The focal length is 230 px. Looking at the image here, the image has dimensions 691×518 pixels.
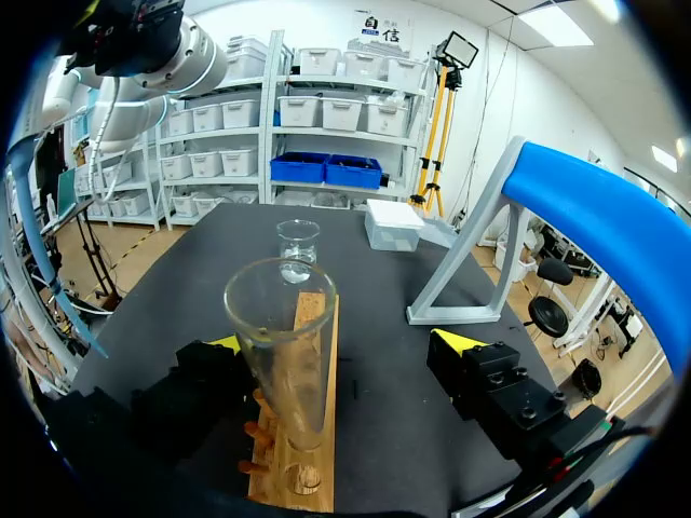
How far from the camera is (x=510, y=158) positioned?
0.598 feet

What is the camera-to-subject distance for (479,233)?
22.8 centimetres

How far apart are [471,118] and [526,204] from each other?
2403 millimetres

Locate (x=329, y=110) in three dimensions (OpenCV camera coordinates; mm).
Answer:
(-140, -968, 1337)

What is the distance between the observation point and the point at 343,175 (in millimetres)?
1601

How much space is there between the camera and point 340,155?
2056 millimetres

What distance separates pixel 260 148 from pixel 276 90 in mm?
492

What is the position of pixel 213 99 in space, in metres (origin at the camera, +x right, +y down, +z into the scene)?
(-1.378, -1.534, 1.591)

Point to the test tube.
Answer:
[283,357]

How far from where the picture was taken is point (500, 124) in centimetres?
183.9

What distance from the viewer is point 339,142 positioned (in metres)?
2.030

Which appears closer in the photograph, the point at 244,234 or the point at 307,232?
the point at 307,232

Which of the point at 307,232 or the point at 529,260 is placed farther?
the point at 529,260

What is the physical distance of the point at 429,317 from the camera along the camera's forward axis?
11.70 inches

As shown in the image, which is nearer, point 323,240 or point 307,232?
point 307,232

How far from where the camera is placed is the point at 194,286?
1.004 feet

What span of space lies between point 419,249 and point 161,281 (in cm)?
52.3

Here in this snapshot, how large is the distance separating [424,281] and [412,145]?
146.0cm
